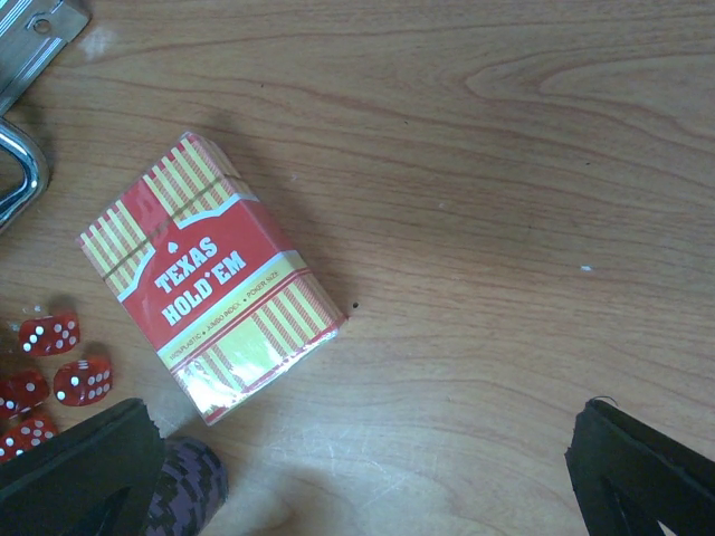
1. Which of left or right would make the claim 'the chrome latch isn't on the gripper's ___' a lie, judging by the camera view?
left
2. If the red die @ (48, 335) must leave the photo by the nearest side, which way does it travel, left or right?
left
